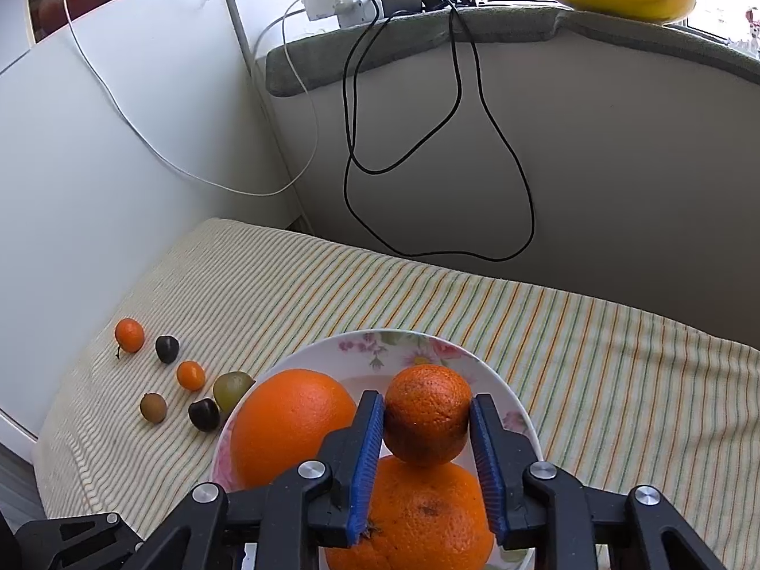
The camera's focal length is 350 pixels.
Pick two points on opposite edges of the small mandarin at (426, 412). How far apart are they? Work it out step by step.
Physical size: about 3.7 cm
Edges: (420, 465), (432, 364)
Apparent size = sqrt((432 - 420)^2 + (465 - 364)^2) = 102 px
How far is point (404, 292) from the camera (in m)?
0.271
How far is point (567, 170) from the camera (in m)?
0.346
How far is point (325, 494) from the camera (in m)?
0.072
